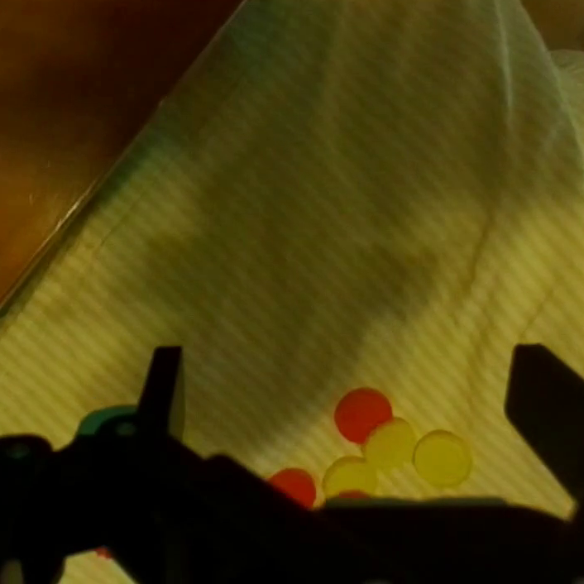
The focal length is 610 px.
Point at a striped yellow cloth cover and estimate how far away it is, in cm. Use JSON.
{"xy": [411, 193], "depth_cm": 30.5}
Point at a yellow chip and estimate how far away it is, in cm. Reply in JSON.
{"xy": [441, 454], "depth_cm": 34.2}
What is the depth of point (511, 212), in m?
0.301
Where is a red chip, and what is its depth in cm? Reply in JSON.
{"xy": [363, 409], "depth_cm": 33.0}
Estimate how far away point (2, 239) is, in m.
0.200
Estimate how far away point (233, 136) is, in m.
0.302
